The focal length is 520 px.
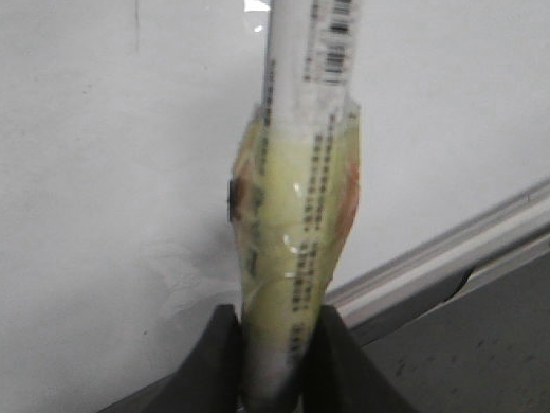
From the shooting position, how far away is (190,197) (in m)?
0.190

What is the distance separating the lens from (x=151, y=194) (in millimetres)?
187

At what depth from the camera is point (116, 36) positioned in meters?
0.164

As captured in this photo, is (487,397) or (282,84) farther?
(487,397)

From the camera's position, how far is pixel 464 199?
0.211m

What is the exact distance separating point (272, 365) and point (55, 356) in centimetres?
14.0

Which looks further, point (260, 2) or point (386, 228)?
point (386, 228)

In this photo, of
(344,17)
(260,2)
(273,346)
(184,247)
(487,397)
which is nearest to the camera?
(344,17)

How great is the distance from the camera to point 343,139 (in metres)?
0.090

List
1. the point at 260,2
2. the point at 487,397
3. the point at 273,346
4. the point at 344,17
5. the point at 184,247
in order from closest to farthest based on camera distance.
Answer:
1. the point at 344,17
2. the point at 273,346
3. the point at 260,2
4. the point at 184,247
5. the point at 487,397

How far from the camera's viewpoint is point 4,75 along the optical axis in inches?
6.47

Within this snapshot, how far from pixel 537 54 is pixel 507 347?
35.08 inches

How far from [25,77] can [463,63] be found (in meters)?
0.149

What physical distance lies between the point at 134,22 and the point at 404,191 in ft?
0.379

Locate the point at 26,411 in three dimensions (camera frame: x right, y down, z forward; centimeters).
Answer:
(-10.2, 8.4, 21.8)

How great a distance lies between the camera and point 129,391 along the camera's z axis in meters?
0.221

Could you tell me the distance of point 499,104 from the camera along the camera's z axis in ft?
0.645

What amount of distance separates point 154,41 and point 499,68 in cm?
12.3

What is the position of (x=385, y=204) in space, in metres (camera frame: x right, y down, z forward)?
(0.044, -0.001, 0.206)

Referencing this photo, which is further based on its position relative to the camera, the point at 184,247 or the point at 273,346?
the point at 184,247

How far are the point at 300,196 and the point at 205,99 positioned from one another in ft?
0.321

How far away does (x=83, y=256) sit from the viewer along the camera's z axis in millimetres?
194

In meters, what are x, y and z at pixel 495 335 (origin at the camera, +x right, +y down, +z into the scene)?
(0.406, 0.236, 0.971)
